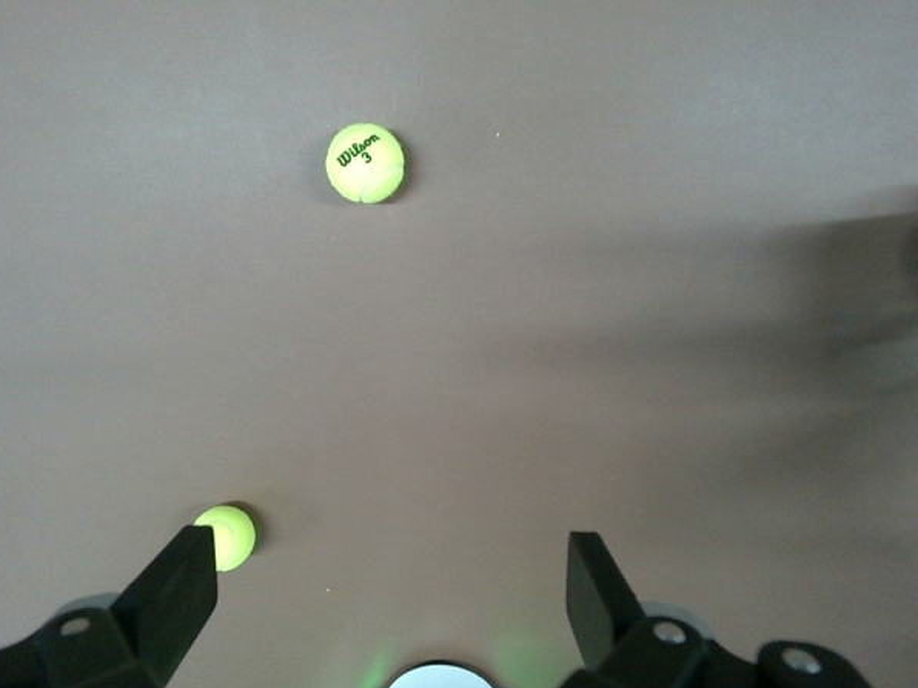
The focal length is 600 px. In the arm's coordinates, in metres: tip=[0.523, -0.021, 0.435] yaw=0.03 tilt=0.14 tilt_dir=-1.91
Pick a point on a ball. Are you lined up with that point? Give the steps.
Ball: at (365, 159)
Spot straight below the gripper: (442, 303)
Offset right in the picture: about -0.062 m
Offset up in the picture: about 0.135 m
Picture right, in the arm's axes = (cos(yaw), sin(yaw)) = (cos(0.03), sin(0.03)) = (1.000, 0.030)
Picture up, in the arm's axes = (-sin(yaw), cos(yaw)) = (-0.030, 1.000)
Move = offset right * picture right + offset up * picture up = -0.062 * (1.000, 0.030) + 0.135 * (-0.030, 1.000) = (-0.066, 0.133) m
New position = tip + move = (0.523, -0.021) + (-0.066, 0.133) = (0.457, 0.112) m
Distance to move = sqrt((-0.066)^2 + 0.133^2) = 0.148 m
Lined up (within 0.02 m)? 0.148 >= 0.02, so no
